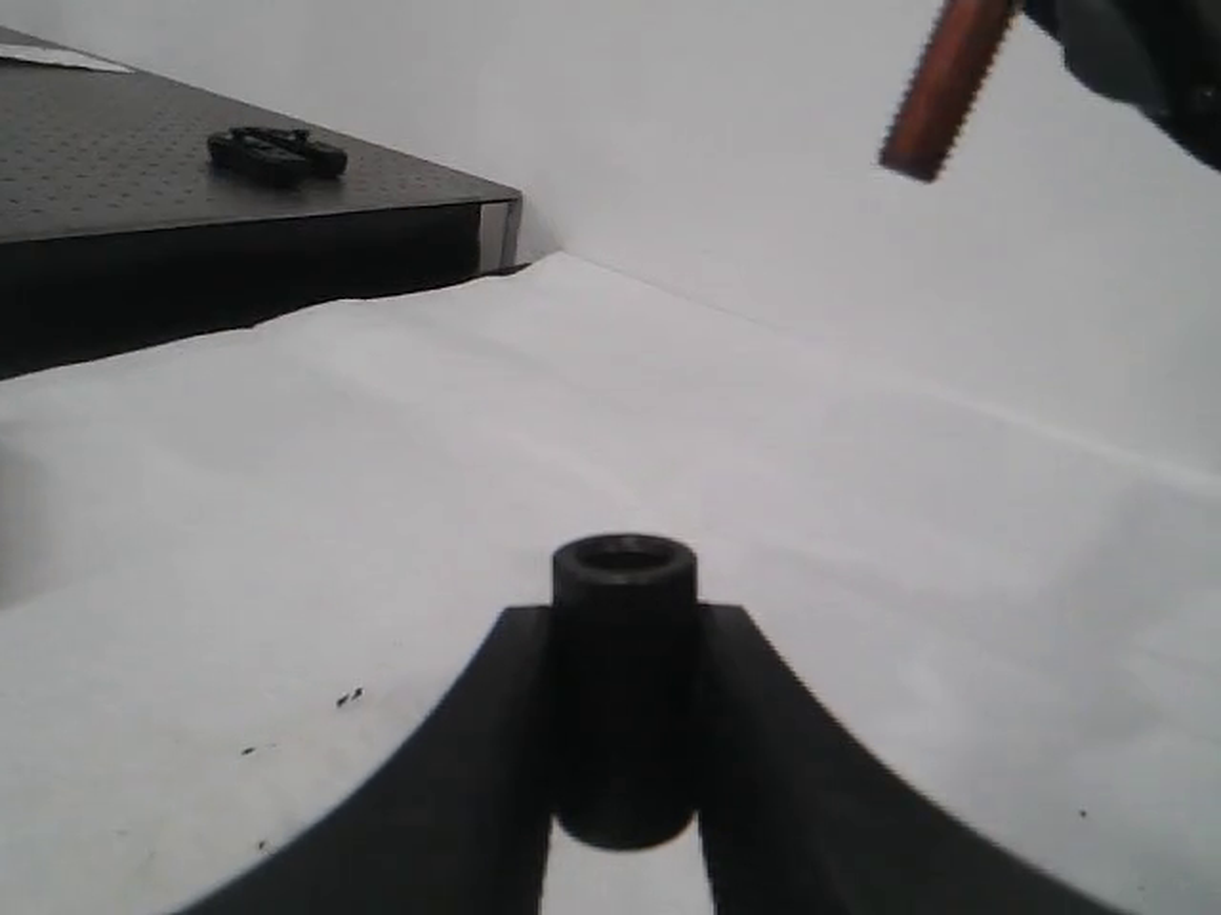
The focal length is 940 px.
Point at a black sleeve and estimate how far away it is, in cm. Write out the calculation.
Location: (624, 704)
Edges: (622, 534), (622, 851)
Span in pixels = 851 - 534 = 317 px
Real span: about 3.6 cm
Distance from the camera = focal length * real span / span in pixels = 940 * 3.6 / 317 = 10.7 cm
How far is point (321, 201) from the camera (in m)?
0.733
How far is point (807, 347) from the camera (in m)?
0.806
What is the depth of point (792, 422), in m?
0.639
